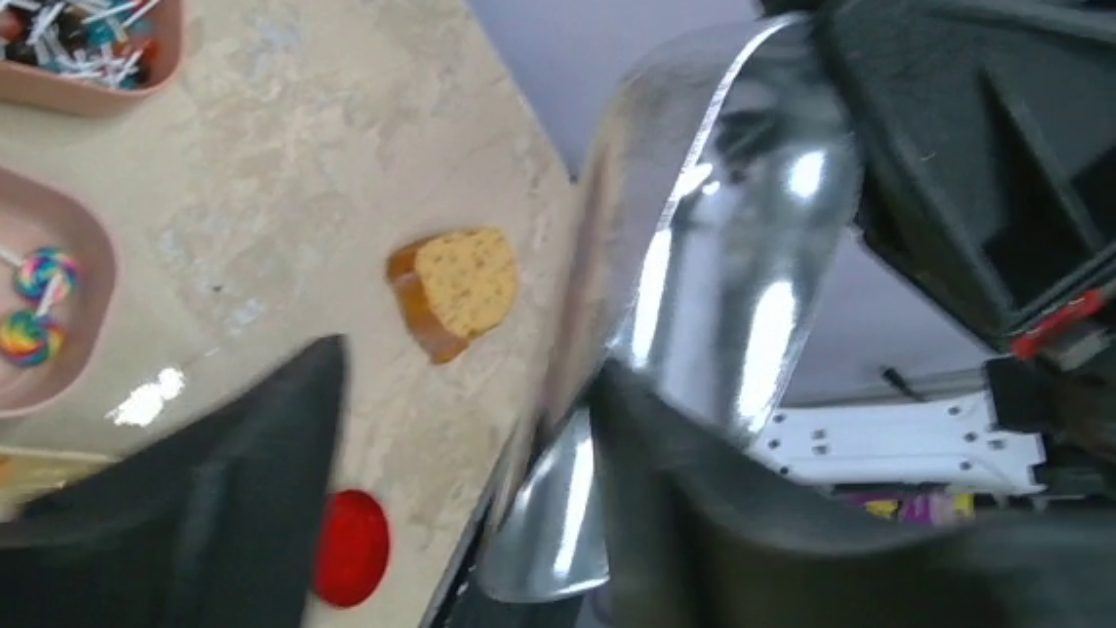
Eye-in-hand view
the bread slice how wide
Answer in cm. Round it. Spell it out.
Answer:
Eight centimetres.
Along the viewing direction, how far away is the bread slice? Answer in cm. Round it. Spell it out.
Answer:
Fifty-six centimetres.
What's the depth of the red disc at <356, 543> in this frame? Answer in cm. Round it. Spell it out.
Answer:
Forty-six centimetres.
